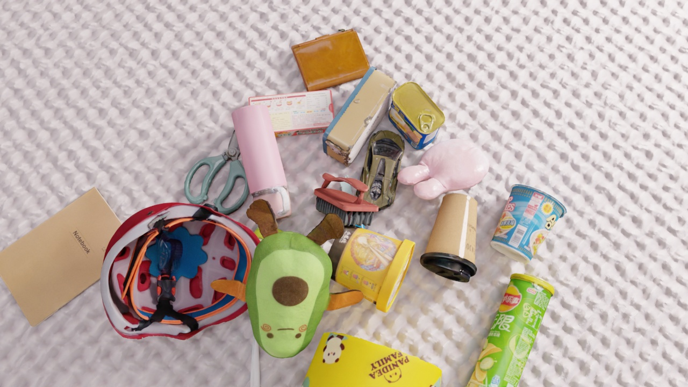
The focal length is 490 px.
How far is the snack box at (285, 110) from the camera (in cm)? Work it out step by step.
Opposite edges: (248, 103), (332, 95)
True size across the view: about 15.7 cm
Size in the image = sqrt((332 - 248)^2 + (103 - 95)^2) = 84 px
Depth = focal length * true size / size in the image = 490 * 15.7 / 84 = 91.6 cm
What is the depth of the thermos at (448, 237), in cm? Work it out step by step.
Opposite edges: (450, 192), (450, 279)
True size across the view: about 14.6 cm
Size in the image = 279 - 192 = 87 px
Depth = focal length * true size / size in the image = 490 * 14.6 / 87 = 82.2 cm
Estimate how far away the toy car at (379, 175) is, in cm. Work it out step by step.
Opposite edges: (388, 130), (374, 204)
True size across the view: about 13.6 cm
Size in the image = sqrt((388 - 374)^2 + (204 - 130)^2) = 75 px
Depth = focal length * true size / size in the image = 490 * 13.6 / 75 = 88.9 cm
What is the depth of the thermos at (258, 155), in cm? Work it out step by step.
Opposite edges: (249, 105), (277, 219)
True size across the view: about 20.2 cm
Size in the image = sqrt((277 - 249)^2 + (219 - 105)^2) = 117 px
Depth = focal length * true size / size in the image = 490 * 20.2 / 117 = 84.6 cm
